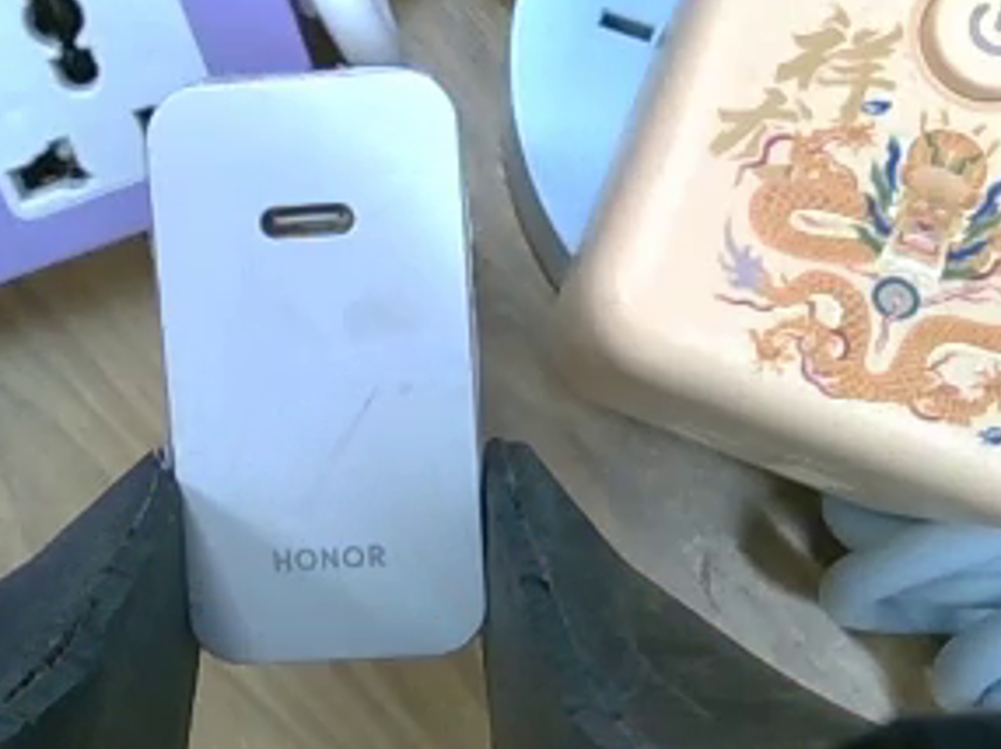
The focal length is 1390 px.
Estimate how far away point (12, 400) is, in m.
0.227
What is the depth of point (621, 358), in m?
0.132
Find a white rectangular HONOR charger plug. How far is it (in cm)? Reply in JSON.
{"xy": [309, 218], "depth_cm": 13.0}
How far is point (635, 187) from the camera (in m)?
0.133
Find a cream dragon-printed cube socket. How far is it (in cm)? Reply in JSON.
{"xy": [894, 253], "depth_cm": 12.9}
